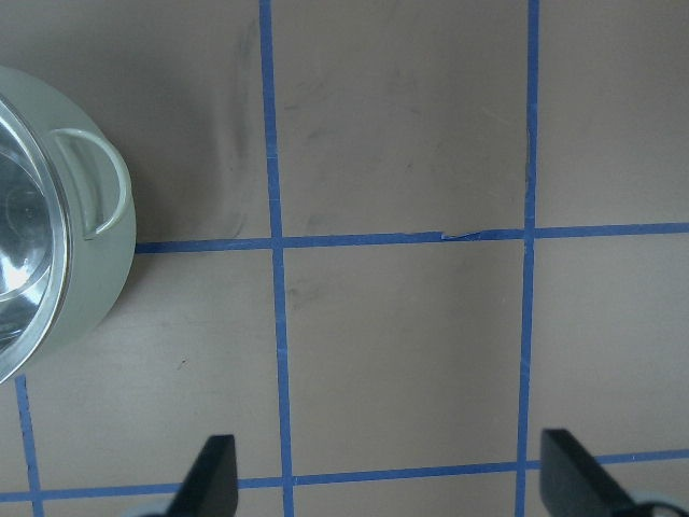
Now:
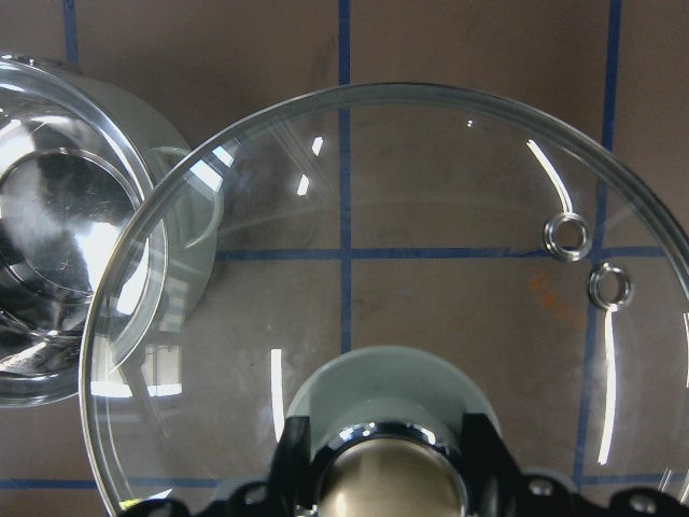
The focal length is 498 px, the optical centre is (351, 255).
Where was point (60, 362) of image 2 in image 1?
out of view
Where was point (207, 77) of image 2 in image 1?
[123, 61]
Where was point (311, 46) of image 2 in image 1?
[231, 29]
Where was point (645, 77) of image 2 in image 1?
[566, 60]
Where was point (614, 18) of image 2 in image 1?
[534, 2]
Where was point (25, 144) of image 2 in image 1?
out of view
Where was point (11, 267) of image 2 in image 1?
out of view
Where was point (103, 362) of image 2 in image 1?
out of view
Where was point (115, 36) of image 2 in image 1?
[23, 18]
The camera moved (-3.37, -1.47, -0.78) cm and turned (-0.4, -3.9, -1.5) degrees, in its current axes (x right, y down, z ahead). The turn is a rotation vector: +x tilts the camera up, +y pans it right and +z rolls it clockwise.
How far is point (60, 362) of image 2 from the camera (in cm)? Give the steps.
Same point in image 1: out of view, so can't triangulate
Depth by eye: about 39.6 cm
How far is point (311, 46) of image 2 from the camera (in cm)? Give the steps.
Same point in image 1: (231, 29)
Lens distortion: small
With the camera's turn undone = (231, 29) rotated by (0.4, 3.9, 1.5) degrees = (272, 25)
Parallax in x = 272 - 311 = -39 px
Pixels from centre = 272 - 351 = -79 px
Depth = (focal length * move right - pixels from centre * move ahead) / parallax = (498 * (-3.37) - (-79) * (-0.78)) / (-39) = (-1678.26 - 61.62) / (-39) = -1739.88 / (-39) = 44.6 cm
